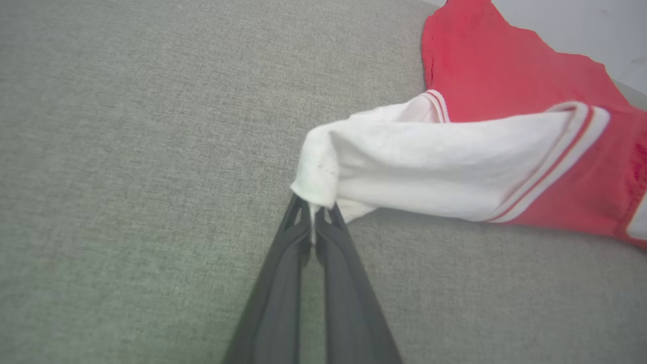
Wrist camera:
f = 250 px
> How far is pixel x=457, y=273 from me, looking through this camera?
132 mm
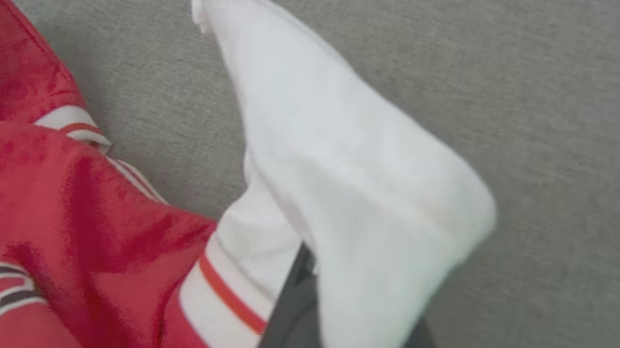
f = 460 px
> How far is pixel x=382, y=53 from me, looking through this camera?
202 mm
